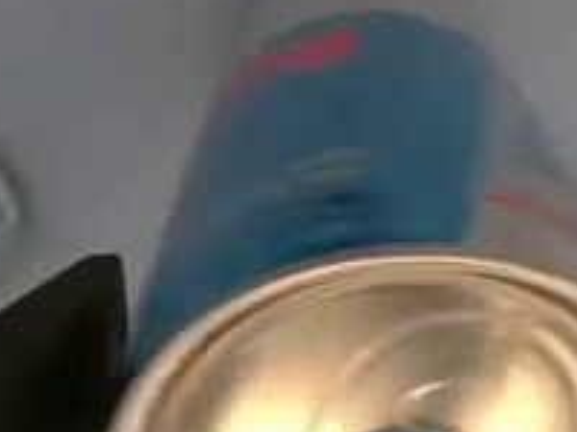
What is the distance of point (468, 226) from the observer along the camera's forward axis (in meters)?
0.085

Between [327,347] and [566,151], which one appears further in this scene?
[566,151]

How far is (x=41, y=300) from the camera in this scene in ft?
0.301

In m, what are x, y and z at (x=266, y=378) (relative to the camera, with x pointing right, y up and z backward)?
(-0.002, -0.015, -0.086)

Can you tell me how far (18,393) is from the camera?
0.248ft

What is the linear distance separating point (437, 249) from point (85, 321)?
0.035m

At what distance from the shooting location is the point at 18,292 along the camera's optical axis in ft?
0.790

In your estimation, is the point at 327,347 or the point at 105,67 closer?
the point at 327,347

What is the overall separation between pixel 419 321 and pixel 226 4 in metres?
0.138

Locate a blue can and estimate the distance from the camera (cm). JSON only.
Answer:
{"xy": [396, 419], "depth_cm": 8.5}

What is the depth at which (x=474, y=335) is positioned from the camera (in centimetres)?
8.4

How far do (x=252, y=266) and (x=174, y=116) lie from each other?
140 mm

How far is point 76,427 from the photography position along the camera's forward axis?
89 millimetres

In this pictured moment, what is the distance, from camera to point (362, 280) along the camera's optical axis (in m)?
0.081

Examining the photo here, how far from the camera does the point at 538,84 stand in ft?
0.702

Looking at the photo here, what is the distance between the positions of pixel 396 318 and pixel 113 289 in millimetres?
32

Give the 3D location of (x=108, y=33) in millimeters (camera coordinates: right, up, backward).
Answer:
(-40, 41, -211)
